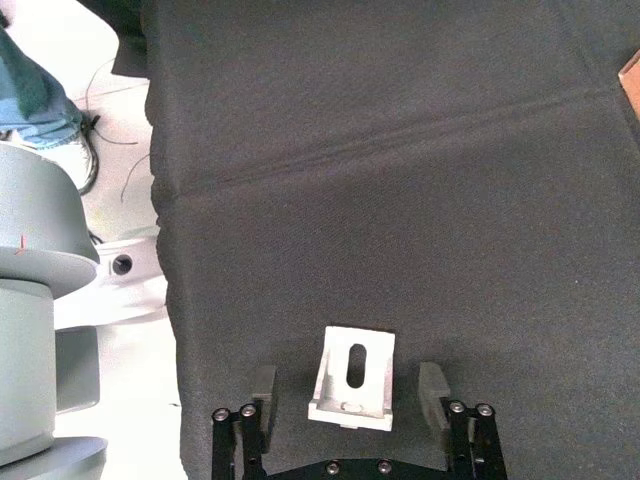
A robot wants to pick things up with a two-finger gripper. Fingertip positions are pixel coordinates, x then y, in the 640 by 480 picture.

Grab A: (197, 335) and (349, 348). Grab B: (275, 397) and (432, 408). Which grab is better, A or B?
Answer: B

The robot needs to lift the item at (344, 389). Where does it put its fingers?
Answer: [[298, 361], [414, 379]]

